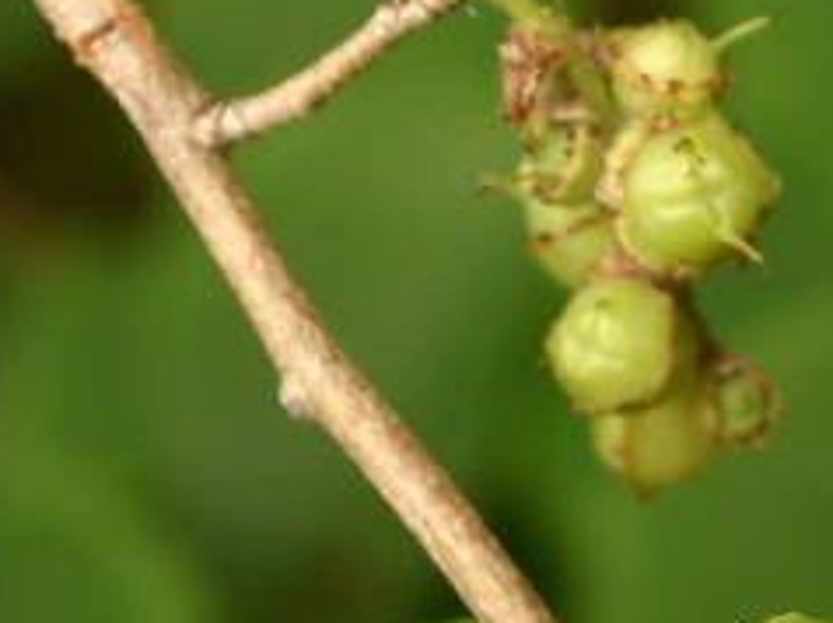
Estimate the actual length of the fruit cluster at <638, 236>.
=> 2.4 cm
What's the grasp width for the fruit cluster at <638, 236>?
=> 1.3 cm
